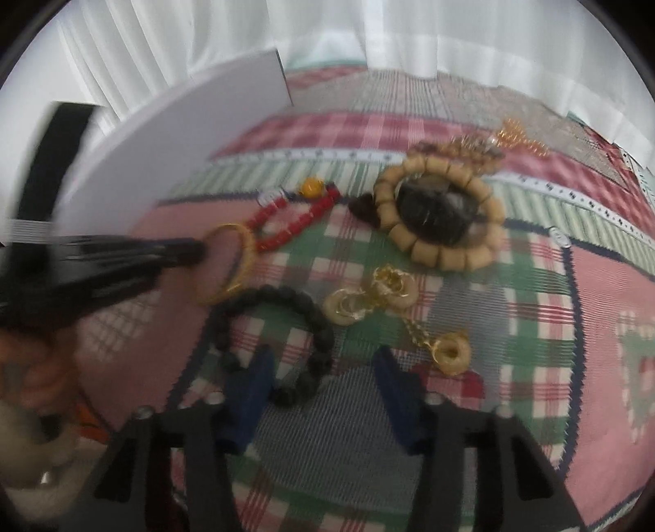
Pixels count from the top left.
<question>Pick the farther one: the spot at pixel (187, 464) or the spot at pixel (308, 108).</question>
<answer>spot at pixel (308, 108)</answer>
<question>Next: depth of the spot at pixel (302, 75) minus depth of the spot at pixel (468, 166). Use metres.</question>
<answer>0.224</answer>
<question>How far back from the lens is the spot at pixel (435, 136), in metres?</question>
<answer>0.212</answer>
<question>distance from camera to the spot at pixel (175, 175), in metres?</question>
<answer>0.251</answer>
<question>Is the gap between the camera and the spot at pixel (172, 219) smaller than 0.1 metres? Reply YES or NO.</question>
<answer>NO.</answer>
